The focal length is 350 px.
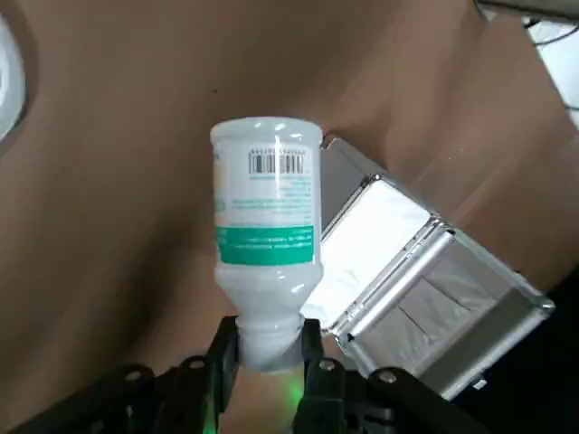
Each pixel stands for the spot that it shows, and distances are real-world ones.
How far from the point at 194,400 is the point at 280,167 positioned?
7.8 cm

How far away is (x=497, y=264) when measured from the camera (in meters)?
0.458

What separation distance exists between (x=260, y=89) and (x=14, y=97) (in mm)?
229

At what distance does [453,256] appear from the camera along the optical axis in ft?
1.629

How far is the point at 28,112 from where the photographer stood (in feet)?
1.048

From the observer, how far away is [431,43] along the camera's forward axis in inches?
17.78

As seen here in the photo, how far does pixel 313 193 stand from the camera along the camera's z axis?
0.135 metres

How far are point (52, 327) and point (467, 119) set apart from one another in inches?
27.20

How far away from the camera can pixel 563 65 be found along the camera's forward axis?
1.905 feet

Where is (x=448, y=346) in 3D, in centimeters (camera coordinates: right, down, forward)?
(21.2, 16.8, 47.0)

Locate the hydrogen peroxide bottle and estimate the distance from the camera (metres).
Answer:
[266, 226], 0.125 metres

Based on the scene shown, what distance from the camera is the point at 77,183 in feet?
1.233

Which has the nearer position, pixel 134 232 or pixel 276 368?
pixel 276 368

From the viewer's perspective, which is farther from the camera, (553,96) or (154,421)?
(553,96)

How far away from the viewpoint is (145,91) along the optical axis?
0.350 m

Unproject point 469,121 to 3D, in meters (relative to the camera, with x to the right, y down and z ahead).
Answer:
(0.291, -0.164, 0.569)

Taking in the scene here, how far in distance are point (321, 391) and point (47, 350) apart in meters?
0.551

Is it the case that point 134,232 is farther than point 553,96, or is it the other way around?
point 553,96
